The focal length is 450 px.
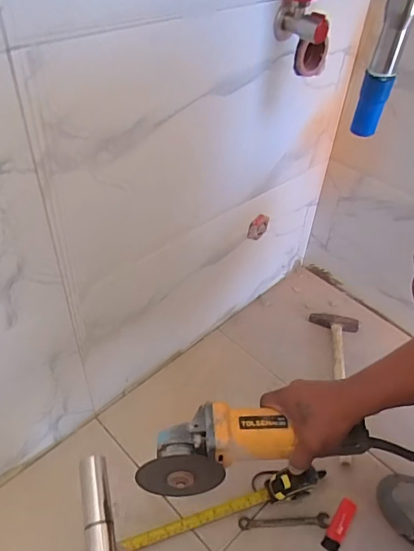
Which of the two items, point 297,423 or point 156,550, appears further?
point 156,550

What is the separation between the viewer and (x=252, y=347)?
918mm

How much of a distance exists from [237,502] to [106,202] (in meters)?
0.490

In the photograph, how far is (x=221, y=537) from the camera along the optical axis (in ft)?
2.170

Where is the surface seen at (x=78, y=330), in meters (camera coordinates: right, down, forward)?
(-0.180, 0.078, 0.635)

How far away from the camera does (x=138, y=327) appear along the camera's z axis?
747 mm

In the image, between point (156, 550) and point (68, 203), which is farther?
point (156, 550)

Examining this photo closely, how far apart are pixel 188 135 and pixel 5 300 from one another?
12.28 inches

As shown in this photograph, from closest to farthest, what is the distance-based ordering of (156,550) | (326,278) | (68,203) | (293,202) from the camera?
(68,203)
(156,550)
(293,202)
(326,278)

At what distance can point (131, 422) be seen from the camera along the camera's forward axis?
810mm

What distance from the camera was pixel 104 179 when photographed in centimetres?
52.7

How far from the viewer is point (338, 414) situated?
50.2cm

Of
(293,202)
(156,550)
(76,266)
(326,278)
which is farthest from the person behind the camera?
(326,278)

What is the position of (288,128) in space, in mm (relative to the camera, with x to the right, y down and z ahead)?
(138, -249, 760)

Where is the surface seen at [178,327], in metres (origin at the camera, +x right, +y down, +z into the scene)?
(-0.054, 0.098, 0.840)

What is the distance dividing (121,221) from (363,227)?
1.837 feet

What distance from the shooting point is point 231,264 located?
2.820ft

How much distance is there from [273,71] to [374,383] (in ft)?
1.453

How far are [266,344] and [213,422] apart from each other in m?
0.411

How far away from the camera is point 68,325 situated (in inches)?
24.26

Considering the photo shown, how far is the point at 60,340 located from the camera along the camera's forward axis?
2.041 ft

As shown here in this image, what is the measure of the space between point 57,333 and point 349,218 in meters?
0.636

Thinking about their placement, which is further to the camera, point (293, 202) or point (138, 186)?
point (293, 202)
